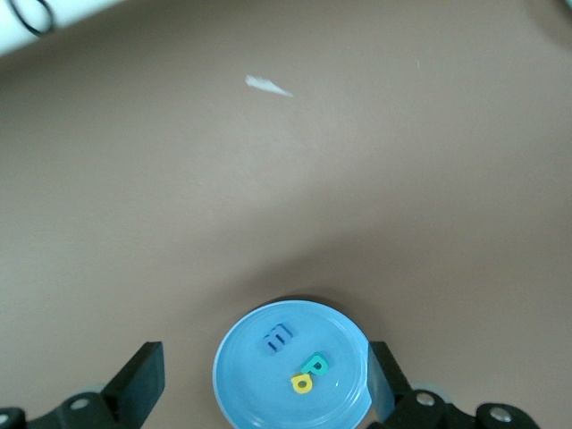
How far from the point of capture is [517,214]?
41.3cm

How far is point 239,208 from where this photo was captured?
0.41 meters

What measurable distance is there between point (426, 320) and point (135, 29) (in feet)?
1.60

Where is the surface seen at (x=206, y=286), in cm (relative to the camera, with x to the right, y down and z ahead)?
(-10.2, 8.4, 42.7)

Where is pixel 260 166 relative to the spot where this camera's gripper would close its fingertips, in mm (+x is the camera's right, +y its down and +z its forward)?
(-23, -123, 244)

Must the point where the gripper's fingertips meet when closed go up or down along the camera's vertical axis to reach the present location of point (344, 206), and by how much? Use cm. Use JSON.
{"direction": "up", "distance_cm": 7.7}

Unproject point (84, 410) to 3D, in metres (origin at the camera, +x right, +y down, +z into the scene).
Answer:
(-0.060, 0.056, 0.100)

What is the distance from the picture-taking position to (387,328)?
432 mm

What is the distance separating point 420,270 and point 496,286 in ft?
0.32

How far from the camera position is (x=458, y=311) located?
42.9 cm

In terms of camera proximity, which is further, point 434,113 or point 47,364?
point 47,364

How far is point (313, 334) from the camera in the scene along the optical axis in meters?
0.43

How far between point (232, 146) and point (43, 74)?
233 millimetres

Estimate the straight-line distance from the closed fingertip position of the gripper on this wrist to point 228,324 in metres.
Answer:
0.28

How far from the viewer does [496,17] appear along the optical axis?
15.20 inches

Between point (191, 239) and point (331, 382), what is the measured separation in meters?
0.25

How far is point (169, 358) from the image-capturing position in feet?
1.44

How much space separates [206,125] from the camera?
403 millimetres

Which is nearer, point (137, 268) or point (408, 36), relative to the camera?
point (408, 36)

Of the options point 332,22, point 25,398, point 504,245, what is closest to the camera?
point 332,22

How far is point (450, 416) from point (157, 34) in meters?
0.44

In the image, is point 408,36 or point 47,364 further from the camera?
point 47,364

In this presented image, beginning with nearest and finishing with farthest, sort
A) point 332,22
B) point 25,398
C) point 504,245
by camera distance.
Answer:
point 332,22, point 504,245, point 25,398

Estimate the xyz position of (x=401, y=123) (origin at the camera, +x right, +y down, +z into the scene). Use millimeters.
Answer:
(131, -110, 401)

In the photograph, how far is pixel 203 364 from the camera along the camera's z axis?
44.0cm

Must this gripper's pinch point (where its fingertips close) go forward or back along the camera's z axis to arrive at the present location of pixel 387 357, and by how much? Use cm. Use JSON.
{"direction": "back", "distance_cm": 3.2}

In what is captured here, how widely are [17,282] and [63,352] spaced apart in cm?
10.4
